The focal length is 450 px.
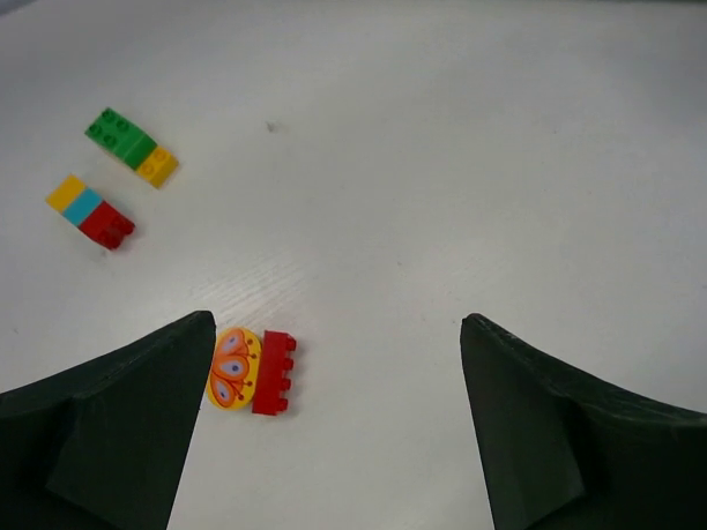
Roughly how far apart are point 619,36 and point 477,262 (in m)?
0.30

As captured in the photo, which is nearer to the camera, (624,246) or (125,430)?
(125,430)

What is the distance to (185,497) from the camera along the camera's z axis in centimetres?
35.0

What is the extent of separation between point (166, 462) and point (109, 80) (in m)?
0.45

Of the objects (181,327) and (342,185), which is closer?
(181,327)

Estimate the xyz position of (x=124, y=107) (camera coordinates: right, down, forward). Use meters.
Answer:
(-0.222, -0.152, 0.433)

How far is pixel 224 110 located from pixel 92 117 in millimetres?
126

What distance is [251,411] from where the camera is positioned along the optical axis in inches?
14.45

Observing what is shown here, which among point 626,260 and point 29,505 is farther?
point 626,260

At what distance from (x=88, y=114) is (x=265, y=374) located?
308mm

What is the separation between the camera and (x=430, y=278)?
39.9 centimetres

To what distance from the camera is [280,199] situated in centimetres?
41.4

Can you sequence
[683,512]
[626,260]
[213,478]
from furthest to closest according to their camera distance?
[626,260] > [213,478] > [683,512]

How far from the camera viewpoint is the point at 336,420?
0.37m

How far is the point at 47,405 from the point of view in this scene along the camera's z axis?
72 mm

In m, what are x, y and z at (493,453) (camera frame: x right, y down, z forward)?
(0.035, 0.048, 0.113)

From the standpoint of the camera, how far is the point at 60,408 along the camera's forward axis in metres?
0.07

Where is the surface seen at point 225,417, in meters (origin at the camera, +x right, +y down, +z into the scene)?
(-0.104, 0.125, 0.365)

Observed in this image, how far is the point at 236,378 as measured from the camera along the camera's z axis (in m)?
0.34

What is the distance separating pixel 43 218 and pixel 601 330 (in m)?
0.51

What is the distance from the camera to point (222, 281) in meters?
0.39

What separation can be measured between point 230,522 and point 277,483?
0.151 ft

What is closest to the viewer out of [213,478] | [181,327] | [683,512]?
[683,512]
